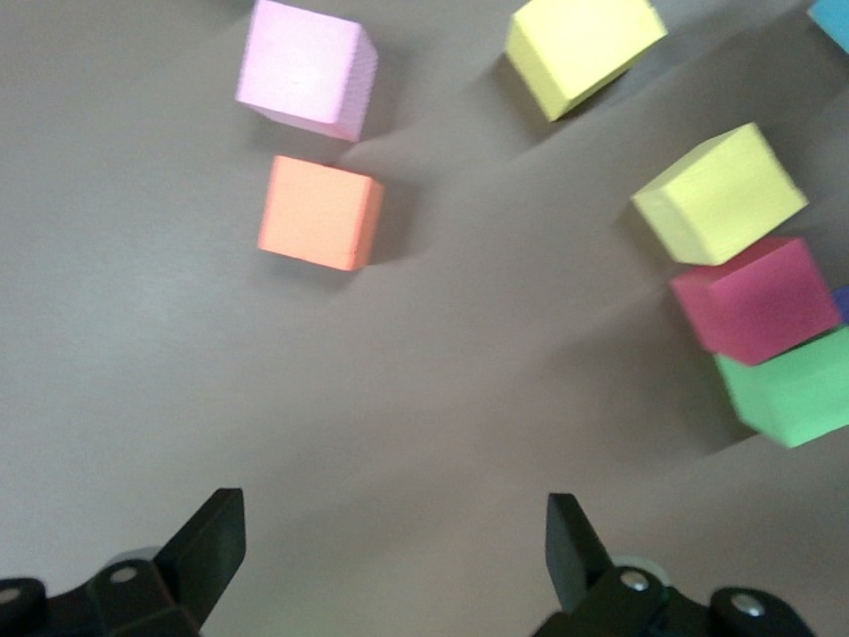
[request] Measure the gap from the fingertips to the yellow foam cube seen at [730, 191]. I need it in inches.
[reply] Close to 10.6 inches.
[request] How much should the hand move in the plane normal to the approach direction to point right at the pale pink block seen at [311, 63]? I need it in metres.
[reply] Aligning the claw with the pale pink block seen at [311, 63] in the tool frame takes 0.060 metres to the left and 0.205 metres up.
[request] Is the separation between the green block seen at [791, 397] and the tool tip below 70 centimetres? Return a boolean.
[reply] true
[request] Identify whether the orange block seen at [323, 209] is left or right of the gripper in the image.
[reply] That's left.
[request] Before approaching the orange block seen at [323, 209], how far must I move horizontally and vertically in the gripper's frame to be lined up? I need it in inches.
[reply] The alignment correction needed for the orange block seen at [323, 209] in the tool frame is 2.2 inches to the left and 4.7 inches up.
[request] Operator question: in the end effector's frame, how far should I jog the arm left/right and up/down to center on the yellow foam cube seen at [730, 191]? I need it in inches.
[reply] Shift 7.3 inches to the right and 5.0 inches up.
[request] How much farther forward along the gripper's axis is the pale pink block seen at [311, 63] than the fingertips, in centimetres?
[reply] Approx. 16.0 centimetres.
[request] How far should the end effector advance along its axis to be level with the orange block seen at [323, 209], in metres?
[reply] Roughly 0.167 metres.
